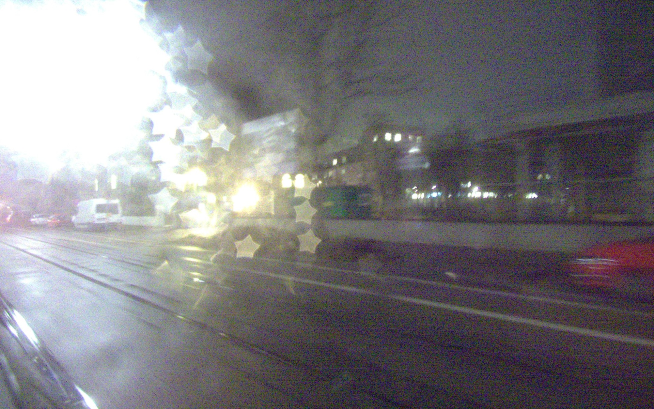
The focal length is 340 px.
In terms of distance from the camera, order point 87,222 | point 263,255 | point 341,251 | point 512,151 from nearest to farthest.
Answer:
point 341,251 < point 263,255 < point 512,151 < point 87,222

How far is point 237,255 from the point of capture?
12750 mm

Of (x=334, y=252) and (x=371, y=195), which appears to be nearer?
(x=334, y=252)

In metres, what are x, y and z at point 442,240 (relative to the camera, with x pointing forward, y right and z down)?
(12.71, 4.51, 1.34)

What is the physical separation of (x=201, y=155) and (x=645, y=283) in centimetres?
3908

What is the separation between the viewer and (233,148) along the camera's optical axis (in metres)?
35.0

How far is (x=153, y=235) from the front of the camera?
23.9 m

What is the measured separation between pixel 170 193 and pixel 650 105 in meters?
42.6

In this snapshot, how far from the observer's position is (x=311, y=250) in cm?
1108

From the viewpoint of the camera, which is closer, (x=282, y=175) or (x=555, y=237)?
(x=555, y=237)

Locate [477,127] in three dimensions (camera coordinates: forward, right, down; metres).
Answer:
(17.07, 7.83, -3.72)

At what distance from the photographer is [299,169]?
744 inches

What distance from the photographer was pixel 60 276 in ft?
26.3

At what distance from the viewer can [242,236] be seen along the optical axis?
45.1 ft

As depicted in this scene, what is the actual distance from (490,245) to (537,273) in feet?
13.1

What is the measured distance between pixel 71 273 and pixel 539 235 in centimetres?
1329

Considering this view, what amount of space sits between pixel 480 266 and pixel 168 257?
952 cm

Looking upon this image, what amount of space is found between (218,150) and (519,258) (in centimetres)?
3138

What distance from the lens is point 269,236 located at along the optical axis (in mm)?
12961

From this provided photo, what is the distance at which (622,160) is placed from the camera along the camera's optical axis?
1103 inches

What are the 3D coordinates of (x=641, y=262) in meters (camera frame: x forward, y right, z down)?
(5.65, 5.31, 0.96)

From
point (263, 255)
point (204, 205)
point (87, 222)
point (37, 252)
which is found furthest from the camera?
point (204, 205)

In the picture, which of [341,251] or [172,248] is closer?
[341,251]
